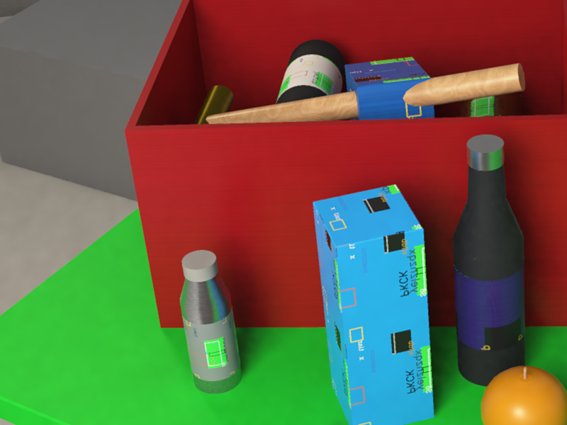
The box at <375, 307> sits 115cm from the camera.
The spot at <249, 280> has a depth from the camera of 134cm.
Between the box at <375, 307> and the spot at <375, 50>, the distance is 44cm.
From the viewpoint of this photo, the bottle at <209, 325> is 125cm away.
